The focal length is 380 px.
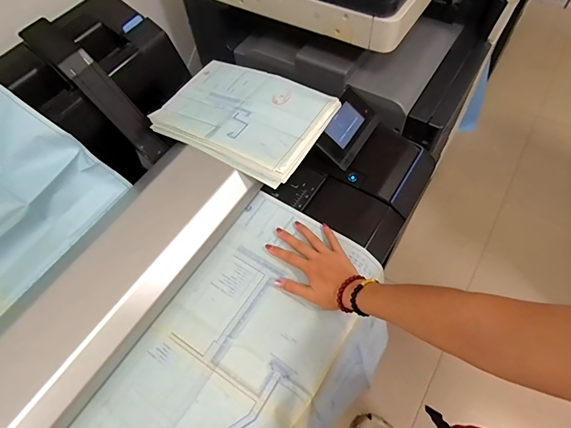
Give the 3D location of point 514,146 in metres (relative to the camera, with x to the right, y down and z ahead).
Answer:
(1.215, -0.360, 2.021)

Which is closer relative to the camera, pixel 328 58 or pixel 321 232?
pixel 321 232

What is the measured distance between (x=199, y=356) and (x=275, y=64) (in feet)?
2.572

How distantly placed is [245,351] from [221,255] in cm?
16.9

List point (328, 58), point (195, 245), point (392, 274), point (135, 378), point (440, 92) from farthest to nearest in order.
point (392, 274) → point (440, 92) → point (328, 58) → point (195, 245) → point (135, 378)

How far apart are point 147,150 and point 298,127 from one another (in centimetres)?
32.7

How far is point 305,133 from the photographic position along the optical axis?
0.685 m

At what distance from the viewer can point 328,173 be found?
2.452 ft

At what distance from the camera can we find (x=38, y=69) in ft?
2.342

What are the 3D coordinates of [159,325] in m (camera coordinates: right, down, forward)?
(-0.204, 0.182, 0.618)

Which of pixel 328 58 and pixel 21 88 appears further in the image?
pixel 328 58

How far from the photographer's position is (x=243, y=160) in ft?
2.186

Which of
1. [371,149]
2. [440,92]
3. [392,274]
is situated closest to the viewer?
[371,149]

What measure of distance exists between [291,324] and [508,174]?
1.773m

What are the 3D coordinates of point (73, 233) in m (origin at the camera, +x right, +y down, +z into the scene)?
(-0.389, 0.036, 0.701)

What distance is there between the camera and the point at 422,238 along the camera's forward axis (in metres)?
1.778

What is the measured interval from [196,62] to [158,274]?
0.844 m

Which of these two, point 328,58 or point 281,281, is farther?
point 328,58

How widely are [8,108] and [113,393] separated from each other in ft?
1.633

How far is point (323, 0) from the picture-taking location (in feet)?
2.682

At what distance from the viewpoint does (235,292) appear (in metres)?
0.638

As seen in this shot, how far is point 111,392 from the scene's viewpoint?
0.571m

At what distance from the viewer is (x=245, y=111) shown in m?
0.721
